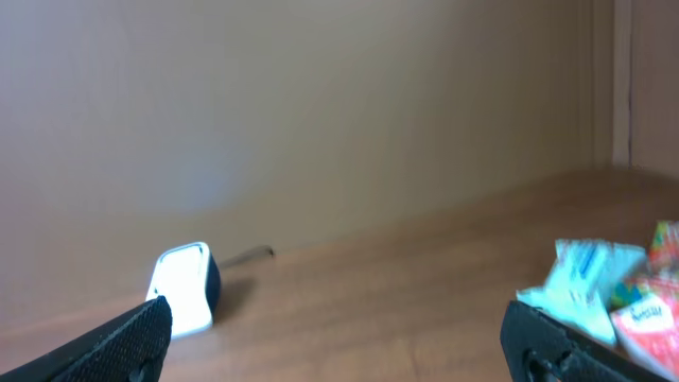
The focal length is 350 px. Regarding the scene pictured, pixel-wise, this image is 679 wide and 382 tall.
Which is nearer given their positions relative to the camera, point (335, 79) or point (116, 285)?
point (335, 79)

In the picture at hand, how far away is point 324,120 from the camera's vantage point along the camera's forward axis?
598 mm

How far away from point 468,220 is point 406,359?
30.9cm

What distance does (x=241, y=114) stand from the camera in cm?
58.3

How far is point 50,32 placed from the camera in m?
0.523

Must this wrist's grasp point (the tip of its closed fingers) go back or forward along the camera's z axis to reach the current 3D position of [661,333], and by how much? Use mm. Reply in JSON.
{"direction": "forward", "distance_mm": 184}

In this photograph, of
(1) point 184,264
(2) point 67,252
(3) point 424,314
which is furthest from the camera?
(2) point 67,252

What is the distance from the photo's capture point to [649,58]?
1.823 ft

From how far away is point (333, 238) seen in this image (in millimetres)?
666

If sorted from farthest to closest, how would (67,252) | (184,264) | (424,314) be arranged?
(67,252) > (184,264) > (424,314)

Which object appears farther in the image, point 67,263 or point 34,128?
point 67,263

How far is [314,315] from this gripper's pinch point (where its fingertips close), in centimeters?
39.4

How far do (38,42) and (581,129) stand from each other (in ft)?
3.067

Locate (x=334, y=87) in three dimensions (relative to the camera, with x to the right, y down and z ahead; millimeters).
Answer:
(-3, -173, 584)

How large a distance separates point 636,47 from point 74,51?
0.912 meters

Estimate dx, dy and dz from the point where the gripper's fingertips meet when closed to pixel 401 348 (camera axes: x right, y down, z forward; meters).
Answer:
(0.071, 0.138, 0.277)

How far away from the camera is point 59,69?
53.9cm

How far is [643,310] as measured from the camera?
29.8 centimetres

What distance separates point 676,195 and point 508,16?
14.70 inches

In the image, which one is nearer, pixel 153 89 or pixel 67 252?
pixel 153 89

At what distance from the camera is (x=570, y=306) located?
1.065 ft

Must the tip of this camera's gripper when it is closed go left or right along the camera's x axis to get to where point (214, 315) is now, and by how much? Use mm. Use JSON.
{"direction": "left", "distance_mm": 187}

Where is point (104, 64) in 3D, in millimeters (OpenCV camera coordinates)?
(-369, -200, 542)

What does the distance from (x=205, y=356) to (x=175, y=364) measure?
41 millimetres

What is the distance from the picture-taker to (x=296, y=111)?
59.0cm

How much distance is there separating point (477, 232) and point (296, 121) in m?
0.351

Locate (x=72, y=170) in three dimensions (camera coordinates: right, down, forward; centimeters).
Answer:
(-45.5, -3.3, 58.8)
